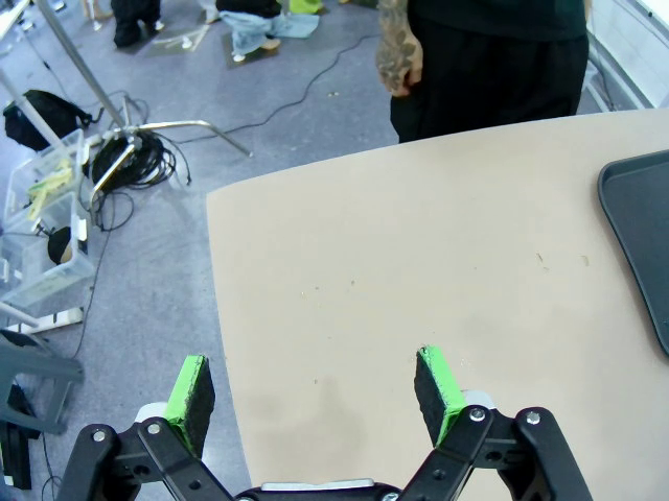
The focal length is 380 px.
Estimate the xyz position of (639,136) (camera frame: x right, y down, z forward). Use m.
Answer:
(0.446, -0.175, 0.388)

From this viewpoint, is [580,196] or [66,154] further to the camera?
[66,154]

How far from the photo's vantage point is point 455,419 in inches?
3.91

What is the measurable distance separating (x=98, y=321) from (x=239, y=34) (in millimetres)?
1514

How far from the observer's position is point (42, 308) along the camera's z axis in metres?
1.408

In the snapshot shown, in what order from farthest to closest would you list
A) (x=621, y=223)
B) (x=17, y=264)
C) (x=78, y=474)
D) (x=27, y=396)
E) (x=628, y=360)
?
1. (x=17, y=264)
2. (x=27, y=396)
3. (x=621, y=223)
4. (x=628, y=360)
5. (x=78, y=474)

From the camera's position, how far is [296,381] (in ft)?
1.065

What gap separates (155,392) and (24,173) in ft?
4.755

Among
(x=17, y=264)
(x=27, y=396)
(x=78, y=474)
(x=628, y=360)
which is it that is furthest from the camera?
(x=17, y=264)

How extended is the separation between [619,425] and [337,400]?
28.7 centimetres

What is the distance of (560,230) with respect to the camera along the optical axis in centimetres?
35.1

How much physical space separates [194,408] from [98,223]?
175.6 centimetres

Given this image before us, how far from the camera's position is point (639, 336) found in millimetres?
296

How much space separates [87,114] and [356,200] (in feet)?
6.740

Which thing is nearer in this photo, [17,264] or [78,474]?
[78,474]

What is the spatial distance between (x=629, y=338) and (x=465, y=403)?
33.9cm

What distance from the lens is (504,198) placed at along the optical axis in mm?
371

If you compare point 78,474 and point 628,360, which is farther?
point 628,360

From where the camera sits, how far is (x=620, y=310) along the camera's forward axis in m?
0.310

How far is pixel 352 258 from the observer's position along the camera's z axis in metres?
0.363

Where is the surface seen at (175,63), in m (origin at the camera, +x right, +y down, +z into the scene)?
(-0.883, -1.142, 1.887)

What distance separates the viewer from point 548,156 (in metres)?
0.387

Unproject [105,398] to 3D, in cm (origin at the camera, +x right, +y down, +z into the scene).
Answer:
(-86.9, 54.7, 124.2)
